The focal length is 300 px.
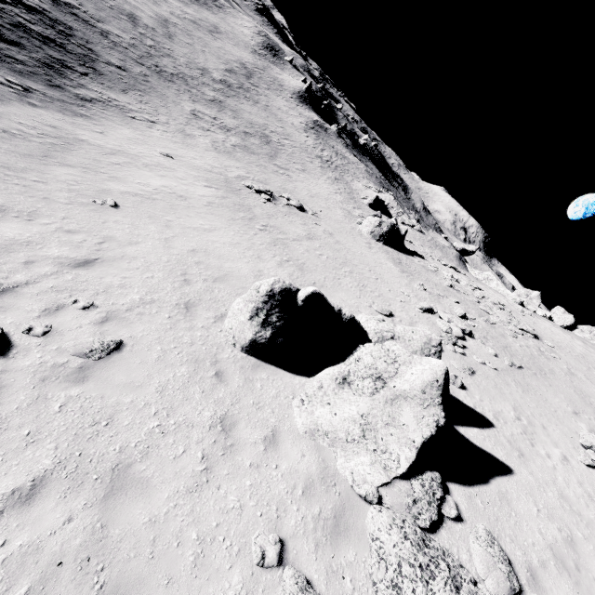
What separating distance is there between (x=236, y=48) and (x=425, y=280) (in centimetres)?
8977

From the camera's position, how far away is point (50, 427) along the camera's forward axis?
17.5ft

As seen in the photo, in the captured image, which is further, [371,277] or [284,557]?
[371,277]

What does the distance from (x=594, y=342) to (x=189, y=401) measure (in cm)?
5059

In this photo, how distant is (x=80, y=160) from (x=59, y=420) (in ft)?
47.0

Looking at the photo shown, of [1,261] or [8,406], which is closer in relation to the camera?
[8,406]

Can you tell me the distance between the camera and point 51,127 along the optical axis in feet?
51.7

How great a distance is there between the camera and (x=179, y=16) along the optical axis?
68500 mm

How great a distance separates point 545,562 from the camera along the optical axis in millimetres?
6656

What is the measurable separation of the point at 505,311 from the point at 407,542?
76.6ft

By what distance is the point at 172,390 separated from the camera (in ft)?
22.5

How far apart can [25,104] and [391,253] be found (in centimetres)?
2676

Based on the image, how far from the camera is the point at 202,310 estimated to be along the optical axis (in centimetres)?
953

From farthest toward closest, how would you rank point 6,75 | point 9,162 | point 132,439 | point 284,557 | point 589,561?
point 6,75 > point 9,162 > point 589,561 > point 132,439 > point 284,557

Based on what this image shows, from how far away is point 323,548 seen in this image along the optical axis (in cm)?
542

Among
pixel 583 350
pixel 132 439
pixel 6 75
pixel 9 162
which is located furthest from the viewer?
pixel 583 350

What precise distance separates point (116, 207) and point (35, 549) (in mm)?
11948

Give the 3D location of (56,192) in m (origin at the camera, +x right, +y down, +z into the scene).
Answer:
(-9.31, -4.04, 11.48)

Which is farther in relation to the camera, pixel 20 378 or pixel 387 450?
pixel 387 450

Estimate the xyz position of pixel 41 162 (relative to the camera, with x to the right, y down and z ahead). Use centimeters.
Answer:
(-1093, -577, 1270)

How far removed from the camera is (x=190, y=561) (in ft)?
15.1

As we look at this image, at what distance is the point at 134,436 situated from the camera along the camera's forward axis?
5758mm

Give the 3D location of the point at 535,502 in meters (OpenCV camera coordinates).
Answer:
(6.37, 5.50, 7.98)
